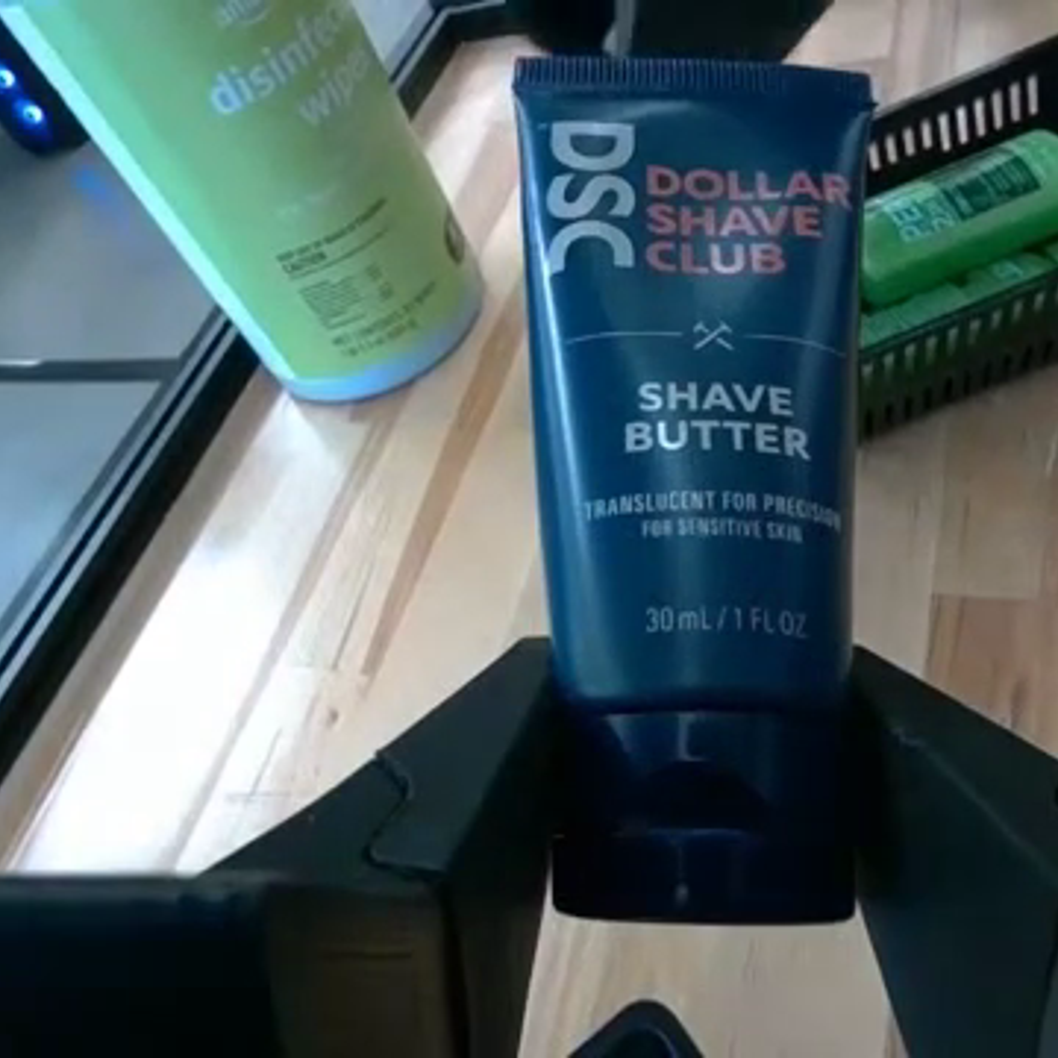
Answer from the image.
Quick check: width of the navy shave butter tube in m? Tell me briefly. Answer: About 0.032 metres.
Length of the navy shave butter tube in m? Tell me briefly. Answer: Roughly 0.093 metres at its longest.
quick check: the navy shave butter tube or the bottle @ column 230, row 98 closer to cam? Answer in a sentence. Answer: Pretty sure it's the navy shave butter tube.
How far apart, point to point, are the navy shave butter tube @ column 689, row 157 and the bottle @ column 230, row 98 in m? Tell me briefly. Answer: Just about 0.268 metres.
